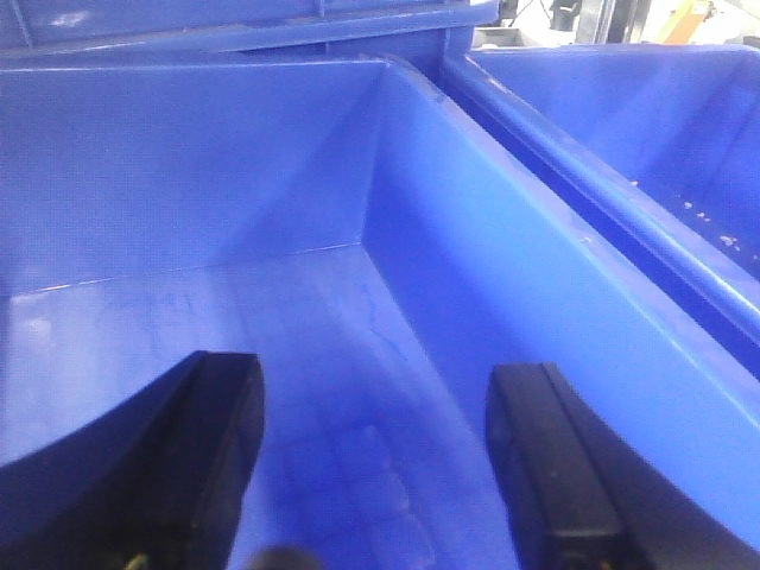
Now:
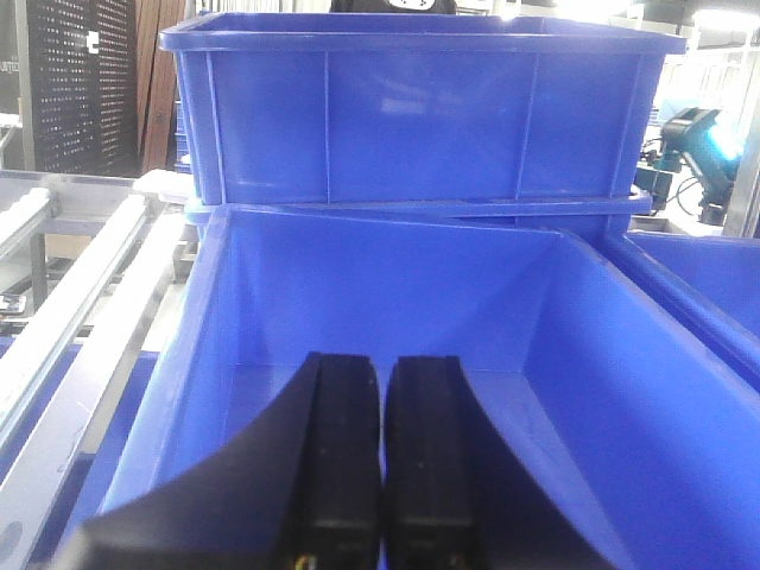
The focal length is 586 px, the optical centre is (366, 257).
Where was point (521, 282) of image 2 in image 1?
[344, 133]
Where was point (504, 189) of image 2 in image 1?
[303, 3]
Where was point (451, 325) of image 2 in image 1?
[262, 203]
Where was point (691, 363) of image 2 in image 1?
[555, 237]
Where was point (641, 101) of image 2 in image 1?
out of view
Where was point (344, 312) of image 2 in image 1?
[104, 208]
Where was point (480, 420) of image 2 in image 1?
on the gripper
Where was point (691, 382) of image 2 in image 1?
[556, 263]
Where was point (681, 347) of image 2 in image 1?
[541, 214]
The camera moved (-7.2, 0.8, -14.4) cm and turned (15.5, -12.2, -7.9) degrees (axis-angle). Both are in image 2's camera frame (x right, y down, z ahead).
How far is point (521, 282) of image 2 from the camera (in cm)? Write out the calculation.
In image 1: (344, 133)
Lens distortion: small
Without the rotation = (344, 133) rotated by (-15.5, 12.2, 7.9) degrees = (476, 300)
Shift in x = 476 − 521 = -45 px
Pixels from centre = 476 − 366 = 110 px
Depth = (focal length × move right − pixels from centre × move ahead) ÷ shift = (586 × (-7.2) − 110 × (-14.4)) ÷ (-45) = (-4219.2 − (-1584)) ÷ (-45) = -2635.2 ÷ (-45) = 58.6 cm
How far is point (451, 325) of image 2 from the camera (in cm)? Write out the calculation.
In image 1: (262, 203)
Lens distortion: small
Without the rotation = (262, 203) rotated by (-15.5, 12.2, 7.9) degrees = (385, 357)
Shift in x = 385 − 451 = -66 px
Pixels from centre = 385 − 366 = 19 px
Depth = (focal length × move right − pixels from centre × move ahead) ÷ shift = (586 × (-7.2) − 19 × (-14.4)) ÷ (-66) = (-4219.2 − (-273.6)) ÷ (-66) = -3945.6 ÷ (-66) = 59.8 cm
